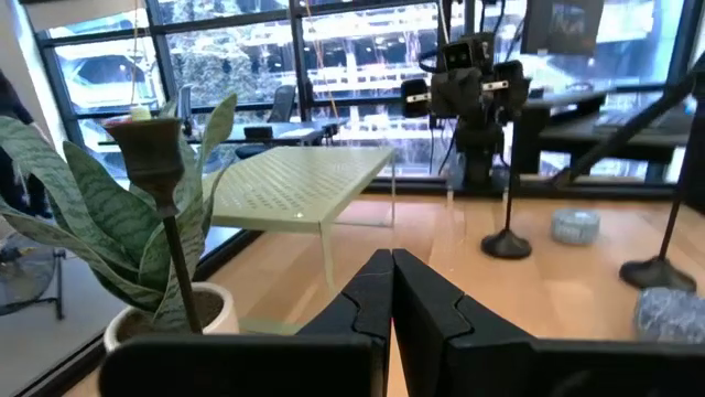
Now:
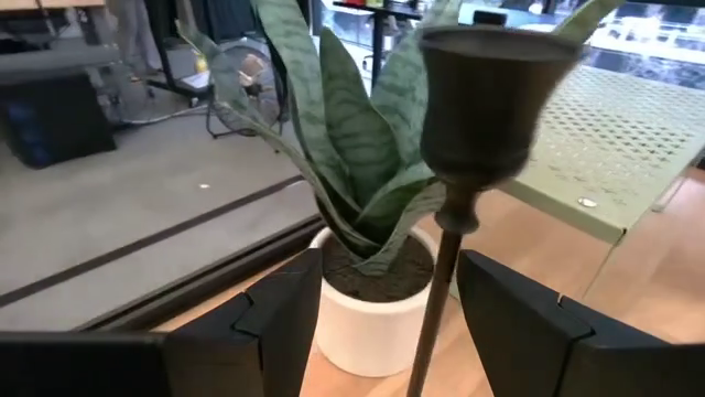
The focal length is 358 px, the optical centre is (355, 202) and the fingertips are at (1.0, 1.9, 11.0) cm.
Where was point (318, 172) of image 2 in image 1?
[93, 252]
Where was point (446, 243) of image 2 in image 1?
[171, 226]
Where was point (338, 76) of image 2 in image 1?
[87, 173]
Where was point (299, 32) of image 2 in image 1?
[48, 155]
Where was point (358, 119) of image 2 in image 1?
[115, 200]
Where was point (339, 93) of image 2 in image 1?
[92, 185]
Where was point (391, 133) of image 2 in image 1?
[145, 204]
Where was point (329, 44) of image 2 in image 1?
[72, 152]
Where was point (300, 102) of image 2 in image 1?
[60, 202]
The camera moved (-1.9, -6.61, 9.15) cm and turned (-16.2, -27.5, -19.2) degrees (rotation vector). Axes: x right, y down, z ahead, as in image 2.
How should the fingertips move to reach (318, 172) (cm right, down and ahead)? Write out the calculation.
Match in image 1: (93, 252)
Lens distortion: small
With the camera's turn undone = (93, 252) rotated by (16.2, 27.5, 19.2) degrees = (309, 101)
Shift in y = 101 − 172 = -71 px
Pixels from centre = 101 − 202 = -101 px
Depth = (focal length × move down − pixels from centre × move ahead) ÷ shift = (358 × (-6.61) − (-101) × 9.15) ÷ (-71) = (-2366.38 − (-924.15)) ÷ (-71) = -1442.23 ÷ (-71) = 20.3 cm
Right of the camera = (x − centre x) × depth ÷ focal length = (318 − 355) × 20.3 ÷ 358 = -2.1 cm
Down from the camera = (y − centre y) × depth ÷ focal length = (172 − 202) × 20.3 ÷ 358 = -1.7 cm
From the fingertips = (right, down, depth) − fingertips = (-2.1, -1.7, 20.3) − (1.0, 1.9, 11.0) = (-3.1, -3.6, 9.3) cm
Between the fingers? no
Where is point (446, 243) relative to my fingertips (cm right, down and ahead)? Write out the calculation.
Match in image 1: (171, 226)
Lens distortion: small
With the camera's turn undone = (171, 226) rotated by (16.2, 27.5, 19.2) degrees = (371, 96)
Shift in y = 96 − 243 = -147 px
Pixels from centre = 96 − 202 = -106 px
Depth = (focal length × move down − pixels from centre × move ahead) ÷ shift = (358 × (-6.61) − (-106) × 9.15) ÷ (-147) = (-2366.38 − (-969.9)) ÷ (-147) = -1396.48 ÷ (-147) = 9.5 cm
Right of the camera = (x − centre x) × depth ÷ focal length = (446 − 355) × 9.5 ÷ 358 = 2.4 cm
Down from the camera = (y − centre y) × depth ÷ focal length = (243 − 202) × 9.5 ÷ 358 = 1.1 cm
From the fingertips = (right, down, depth) − fingertips = (2.4, 1.1, 9.5) − (1.0, 1.9, 11.0) = (1.4, -0.8, -1.5) cm
Between the fingers? maybe
